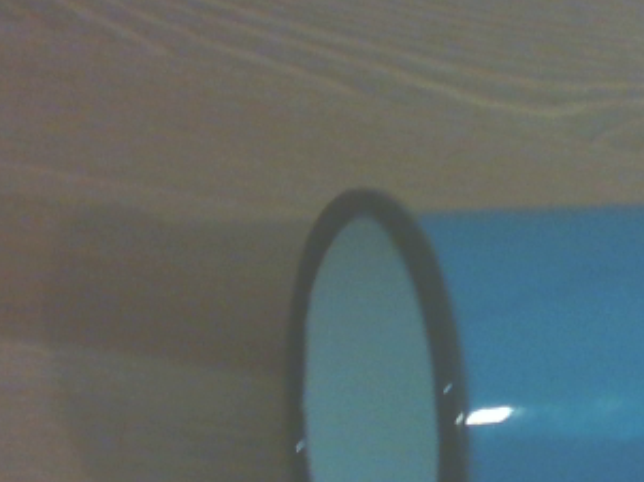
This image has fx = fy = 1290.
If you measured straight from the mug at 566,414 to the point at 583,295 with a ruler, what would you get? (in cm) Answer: approx 2.4 centimeters
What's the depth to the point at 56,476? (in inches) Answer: About 11.3 inches from the camera.
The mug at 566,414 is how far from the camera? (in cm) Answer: 22.9 centimeters, roughly.
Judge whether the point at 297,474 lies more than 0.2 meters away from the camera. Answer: yep
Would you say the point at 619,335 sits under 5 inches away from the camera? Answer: nope
